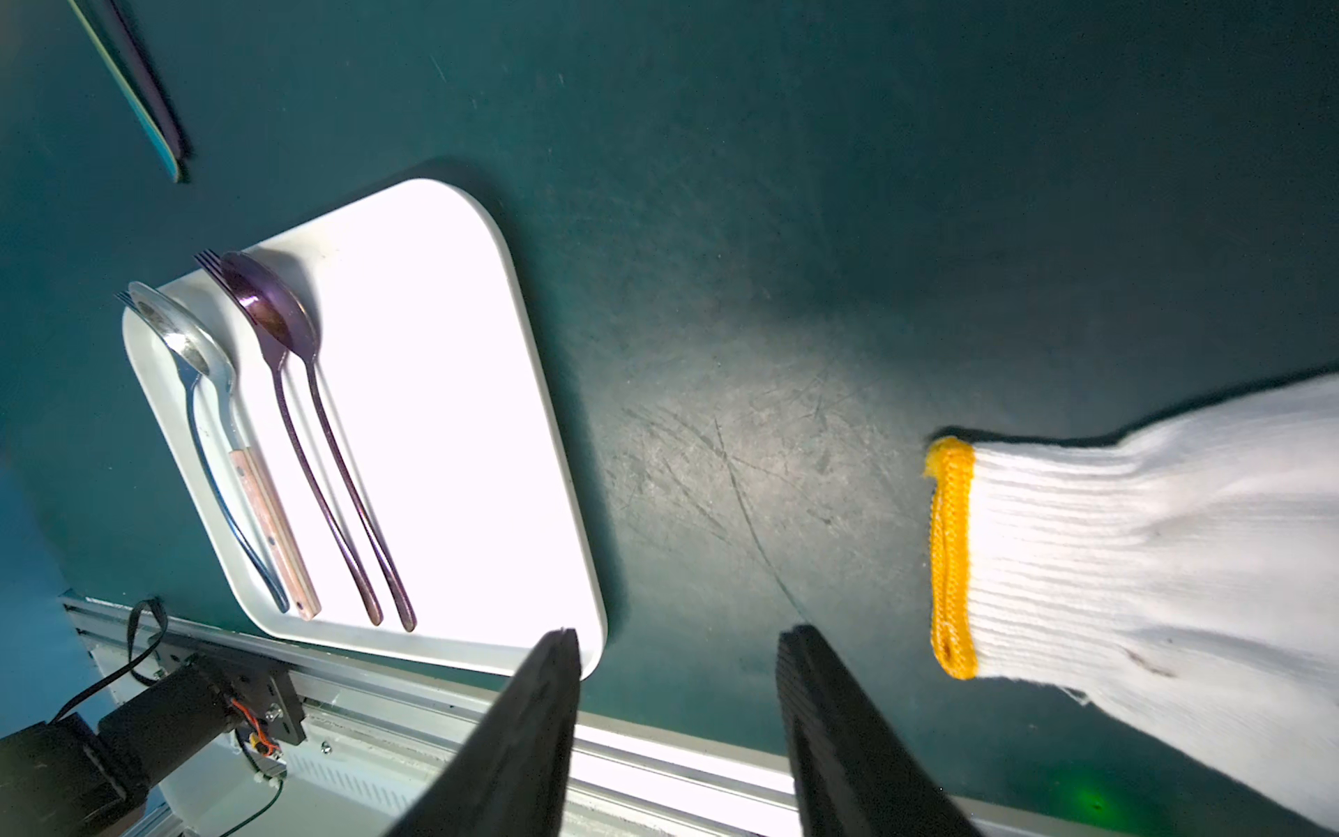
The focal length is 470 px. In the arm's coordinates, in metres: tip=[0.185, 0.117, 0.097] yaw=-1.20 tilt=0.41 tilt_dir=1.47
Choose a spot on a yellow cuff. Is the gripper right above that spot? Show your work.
Yellow cuff: at (950, 460)
Spot straight below the gripper: (769, 486)
Gap right in the image ≈ 0.056 m
Gap up in the image ≈ 0.021 m
Image right, in the arm's axes = (cos(yaw), sin(yaw)) = (cos(-1.20), sin(-1.20)) = (0.362, -0.932)
Image up, in the arm's axes = (-sin(yaw), cos(yaw)) = (0.932, 0.362)
Move = gap right × image right + gap up × image up = 0.056 × (0.362, -0.932) + 0.021 × (0.932, 0.362) = (0.040, -0.045) m
Target = tip + move = (0.185, 0.117) + (0.040, -0.045) = (0.225, 0.072) m
Distance to move = √(0.040² + (-0.045)²) = 0.060 m
Lined up (within 0.02 m)? 0.060 ≥ 0.02, so no
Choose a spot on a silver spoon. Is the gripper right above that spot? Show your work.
Silver spoon: at (174, 323)
Spot straight below the gripper: (769, 486)
Gap right in the image ≈ -0.331 m
Gap up in the image ≈ 0.043 m
Image right, in the arm's axes = (cos(yaw), sin(yaw)) = (cos(-1.20), sin(-1.20)) = (0.362, -0.932)
Image up, in the arm's axes = (-sin(yaw), cos(yaw)) = (0.932, 0.362)
Move = gap right × image right + gap up × image up = -0.331 × (0.362, -0.932) + 0.043 × (0.932, 0.362) = (-0.080, 0.324) m
Target = tip + move = (0.185, 0.117) + (-0.080, 0.324) = (0.105, 0.441) m
Distance to move = √((-0.080)² + 0.324²) = 0.334 m
Lined up (within 0.02 m)? 0.334 ≥ 0.02, so no
